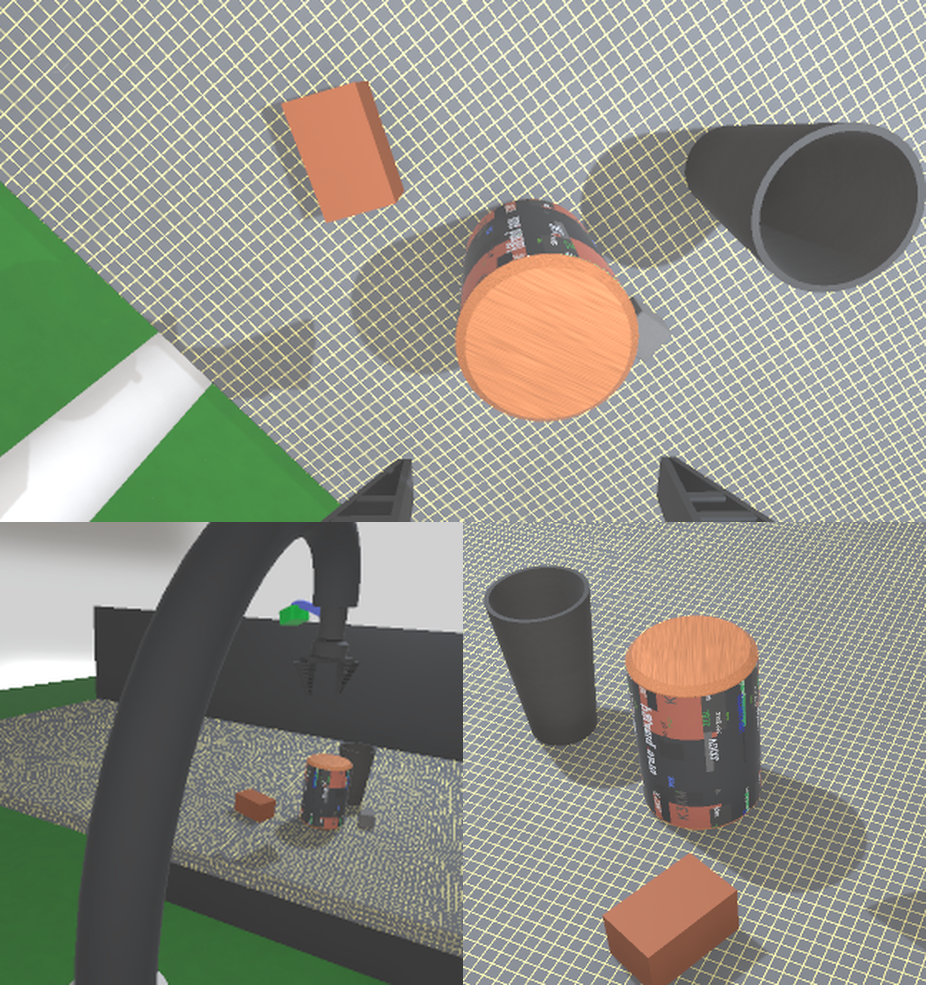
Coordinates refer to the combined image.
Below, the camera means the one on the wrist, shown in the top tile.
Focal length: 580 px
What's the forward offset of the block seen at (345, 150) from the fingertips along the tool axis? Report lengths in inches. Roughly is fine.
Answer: Approximately 7 in
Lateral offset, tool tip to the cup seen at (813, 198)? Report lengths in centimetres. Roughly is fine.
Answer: 15 cm right
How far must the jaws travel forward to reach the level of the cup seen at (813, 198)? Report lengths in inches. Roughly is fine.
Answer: Approximately 7 in
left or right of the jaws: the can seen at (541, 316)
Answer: Right
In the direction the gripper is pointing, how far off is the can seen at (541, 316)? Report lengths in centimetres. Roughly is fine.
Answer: Approximately 10 cm
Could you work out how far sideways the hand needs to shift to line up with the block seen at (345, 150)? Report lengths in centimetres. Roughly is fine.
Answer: 8 cm left
